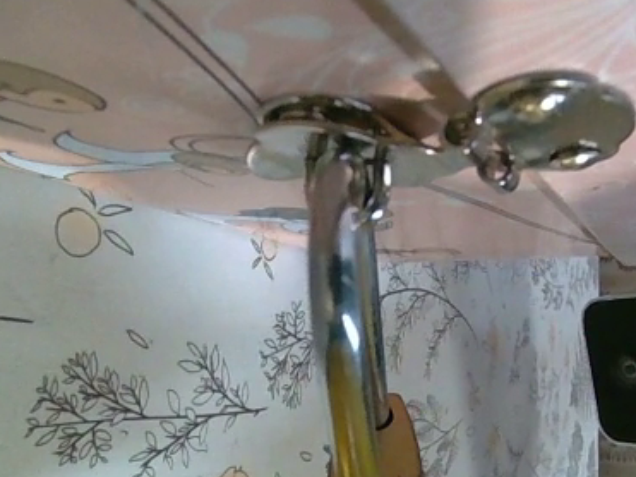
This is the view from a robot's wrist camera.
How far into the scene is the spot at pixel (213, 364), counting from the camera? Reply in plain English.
The range from the camera to the spot at pixel (213, 364) is 135 mm.

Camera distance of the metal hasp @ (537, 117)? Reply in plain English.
The range from the camera to the metal hasp @ (537, 117) is 66 mm.

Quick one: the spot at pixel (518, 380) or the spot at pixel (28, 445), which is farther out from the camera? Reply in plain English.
Of the pair the spot at pixel (28, 445) and the spot at pixel (518, 380), the one farther out is the spot at pixel (518, 380).

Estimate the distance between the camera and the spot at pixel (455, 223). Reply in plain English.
From the viewpoint of this photo, the spot at pixel (455, 223) is 119 mm away.

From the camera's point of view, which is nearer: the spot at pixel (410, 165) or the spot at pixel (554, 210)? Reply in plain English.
Depth-wise, of the spot at pixel (410, 165) and the spot at pixel (554, 210), the nearer is the spot at pixel (410, 165).

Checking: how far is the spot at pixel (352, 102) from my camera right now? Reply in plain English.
The camera sees the spot at pixel (352, 102) at a depth of 68 mm.

